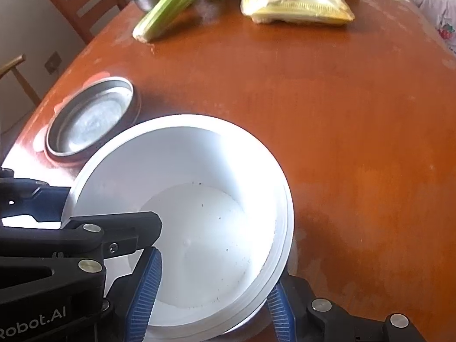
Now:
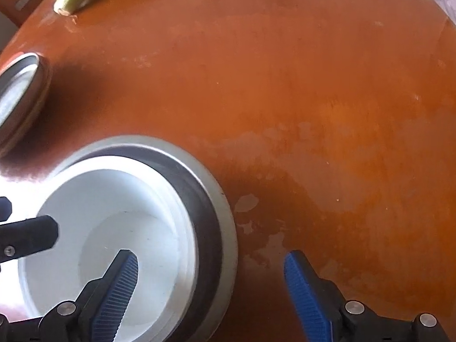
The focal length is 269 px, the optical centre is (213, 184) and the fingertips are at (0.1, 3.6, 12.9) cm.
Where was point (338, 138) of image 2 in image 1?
[368, 196]
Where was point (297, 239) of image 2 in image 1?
[329, 264]
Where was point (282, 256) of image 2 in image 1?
[318, 275]
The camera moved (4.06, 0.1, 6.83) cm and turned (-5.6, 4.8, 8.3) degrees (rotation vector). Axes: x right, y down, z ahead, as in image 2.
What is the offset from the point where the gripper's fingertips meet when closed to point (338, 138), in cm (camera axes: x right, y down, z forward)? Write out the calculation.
Match in image 1: (368, 196)
Lens distortion: too large to triangulate
Estimated depth ≈ 19.0 cm
Right of the camera ≈ 9.7 cm
Down from the camera ≈ -3.6 cm
Offset = (right, down, depth) − fingertips = (9.7, -3.6, 19.0) − (0.1, 3.6, 12.9) = (9.6, -7.2, 6.1) cm
Would the fingertips close on that exact spot? no
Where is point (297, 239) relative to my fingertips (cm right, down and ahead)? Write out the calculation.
Match in image 1: (329, 264)
Lens distortion: too large to triangulate
Estimated depth ≈ 16.7 cm
Right of the camera ≈ 5.5 cm
Down from the camera ≈ 3.6 cm
Offset = (right, down, depth) − fingertips = (5.5, 3.6, 16.7) − (0.1, 3.6, 12.9) = (5.4, 0.0, 3.8) cm
Would the fingertips close on that exact spot? no
